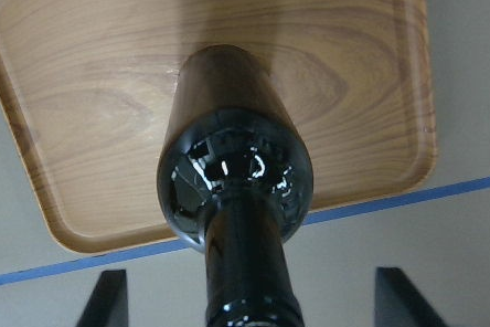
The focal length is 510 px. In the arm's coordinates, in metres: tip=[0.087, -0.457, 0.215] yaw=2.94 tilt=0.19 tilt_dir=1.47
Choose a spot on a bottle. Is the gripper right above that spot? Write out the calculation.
Bottle: at (234, 168)
Where the gripper would land: (249, 290)
Error right in the picture: about -0.001 m
Error up in the picture: about 0.016 m
Picture right, in the arm's axes = (cos(yaw), sin(yaw)) = (cos(2.94), sin(2.94)) = (-0.980, 0.200)
Picture up, in the arm's axes = (-sin(yaw), cos(yaw)) = (-0.200, -0.980)
Move = error right * picture right + error up * picture up = -0.001 * (-0.980, 0.200) + 0.016 * (-0.200, -0.980) = (-0.002, -0.016) m
New position = tip + move = (0.087, -0.457) + (-0.002, -0.016) = (0.085, -0.473) m
Length of the move = sqrt((-0.002)^2 + (-0.016)^2) = 0.016 m
Lined up (within 0.02 m)? 0.016 < 0.02, so yes
